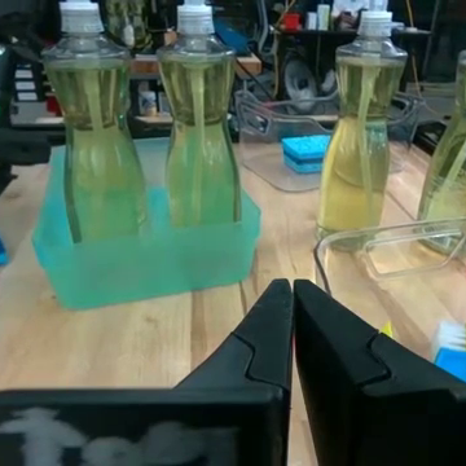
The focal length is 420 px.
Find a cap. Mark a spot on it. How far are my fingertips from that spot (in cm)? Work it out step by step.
Where the fingertips would meet: at (303, 305), depth ≈ 10.9 cm
Cap: at (83, 20), depth ≈ 29.2 cm
Ahead = object depth - fingertip depth = 29.2 - 10.9 = 18.3 cm
Right of the fingertips ≈ -13.6 cm
Down from the fingertips ≈ -16.8 cm
Straight-line distance = √(ahead² + right² + down²) = √(18.3² + (-13.6)² + (-16.8)²) = 28.3 cm
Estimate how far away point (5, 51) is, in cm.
39.3
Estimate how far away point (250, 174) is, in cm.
61.7
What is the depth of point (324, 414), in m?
0.08
